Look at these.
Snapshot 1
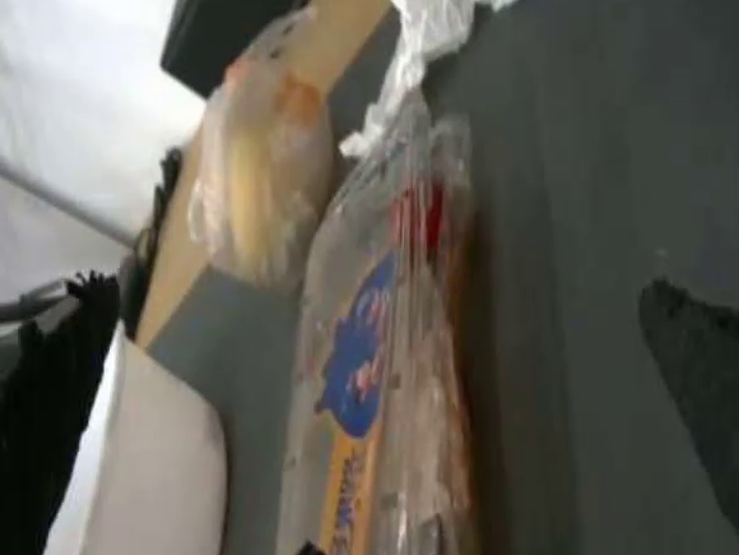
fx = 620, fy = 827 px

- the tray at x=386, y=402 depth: 0.223 meters.
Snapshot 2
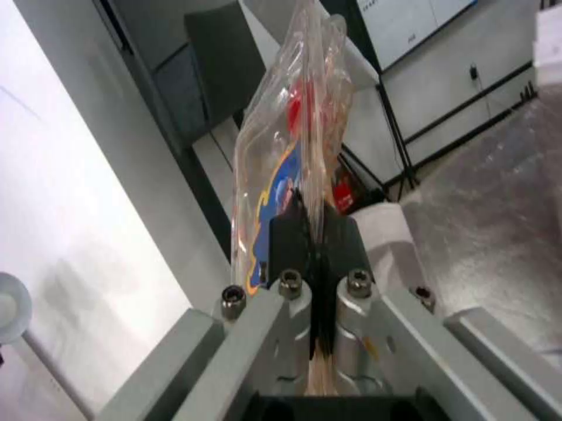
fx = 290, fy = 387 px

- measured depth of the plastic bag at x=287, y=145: 0.141 meters.
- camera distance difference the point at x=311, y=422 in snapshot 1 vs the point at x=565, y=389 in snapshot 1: 0.053 meters.
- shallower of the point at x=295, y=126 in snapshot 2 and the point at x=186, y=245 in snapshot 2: The point at x=295, y=126 in snapshot 2.
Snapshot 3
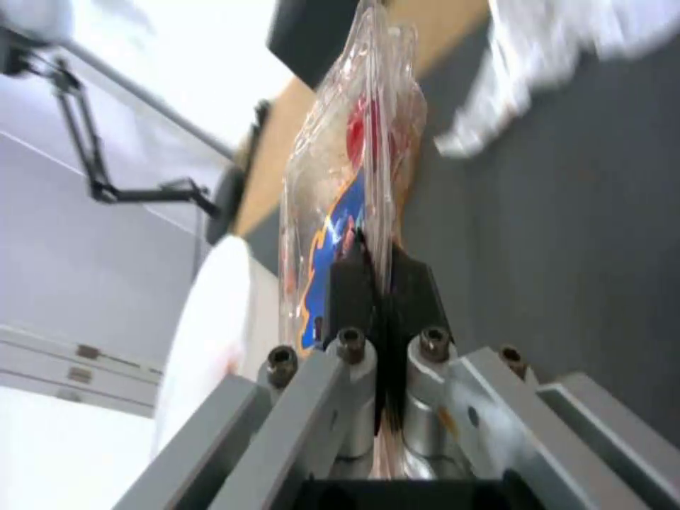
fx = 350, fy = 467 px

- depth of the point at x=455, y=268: 0.225 meters.
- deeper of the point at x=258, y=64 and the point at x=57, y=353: The point at x=57, y=353.
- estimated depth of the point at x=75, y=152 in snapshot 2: 0.658 meters.
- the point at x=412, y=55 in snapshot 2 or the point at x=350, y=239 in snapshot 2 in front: The point at x=350, y=239 in snapshot 2.
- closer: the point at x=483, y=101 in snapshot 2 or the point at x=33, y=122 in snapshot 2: The point at x=33, y=122 in snapshot 2.
